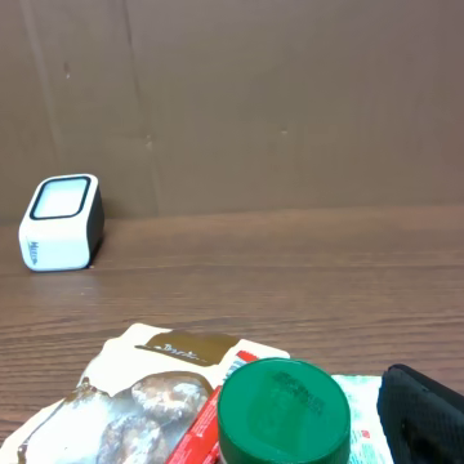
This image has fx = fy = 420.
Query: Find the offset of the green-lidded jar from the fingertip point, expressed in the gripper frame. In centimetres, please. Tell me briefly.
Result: 5.1 centimeters right, 9.4 centimeters down and 8.3 centimeters forward from the fingertips.
